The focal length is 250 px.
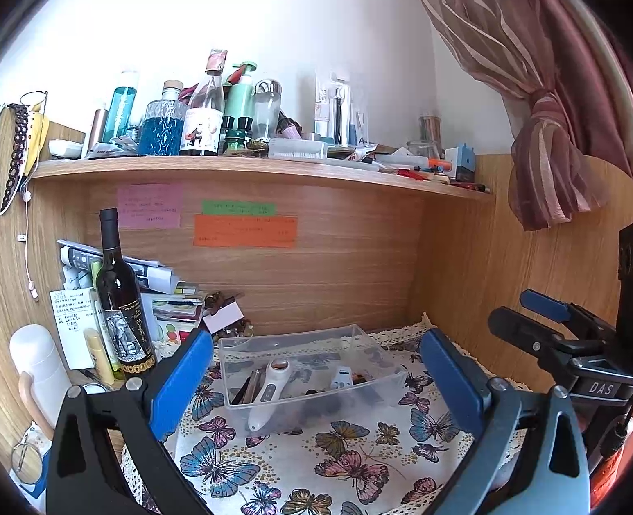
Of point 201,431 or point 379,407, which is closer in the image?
point 201,431

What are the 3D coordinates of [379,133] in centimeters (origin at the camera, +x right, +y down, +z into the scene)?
(14.9, -29.1, 52.9)

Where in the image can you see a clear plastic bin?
(366, 383)

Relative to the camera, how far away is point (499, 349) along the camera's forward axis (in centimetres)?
35.6

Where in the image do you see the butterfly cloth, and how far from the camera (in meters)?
[317, 466], 0.233 meters

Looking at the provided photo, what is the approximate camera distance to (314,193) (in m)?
0.50

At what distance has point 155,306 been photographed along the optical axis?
34.3 centimetres

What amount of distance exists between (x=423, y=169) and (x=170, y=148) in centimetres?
35.2

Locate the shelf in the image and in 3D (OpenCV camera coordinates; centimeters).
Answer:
[256, 166], at (-6.6, -9.9, 25.7)

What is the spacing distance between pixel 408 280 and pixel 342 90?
484mm

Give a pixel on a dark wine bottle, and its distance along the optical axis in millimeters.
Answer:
[123,301], 264 millimeters

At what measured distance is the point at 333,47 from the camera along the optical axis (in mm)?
443

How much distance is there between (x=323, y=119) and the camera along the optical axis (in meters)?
0.43

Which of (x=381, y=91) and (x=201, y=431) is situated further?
(x=381, y=91)

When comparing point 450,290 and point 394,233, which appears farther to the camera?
point 394,233

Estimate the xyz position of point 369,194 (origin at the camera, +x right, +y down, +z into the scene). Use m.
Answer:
(0.118, -0.140, 0.539)

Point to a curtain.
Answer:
(554, 158)

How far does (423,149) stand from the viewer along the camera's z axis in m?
0.45

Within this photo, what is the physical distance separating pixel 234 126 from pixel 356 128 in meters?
0.25

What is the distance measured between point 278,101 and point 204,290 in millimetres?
388

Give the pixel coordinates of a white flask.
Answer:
(39, 367)

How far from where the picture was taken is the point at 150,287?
0.34m

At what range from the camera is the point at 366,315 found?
2.024 ft
